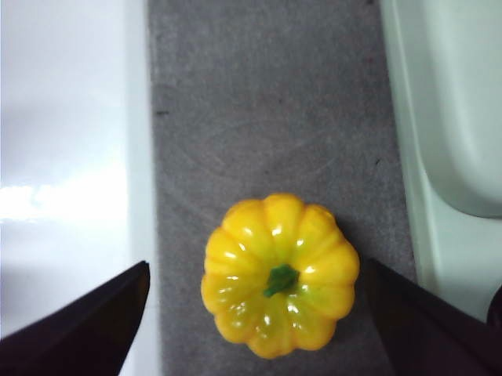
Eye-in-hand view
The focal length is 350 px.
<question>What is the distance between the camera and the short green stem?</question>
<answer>6.3 inches</answer>
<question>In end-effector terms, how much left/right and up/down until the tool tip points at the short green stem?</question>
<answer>Right: 0.4 inches, down: 1.0 inches</answer>
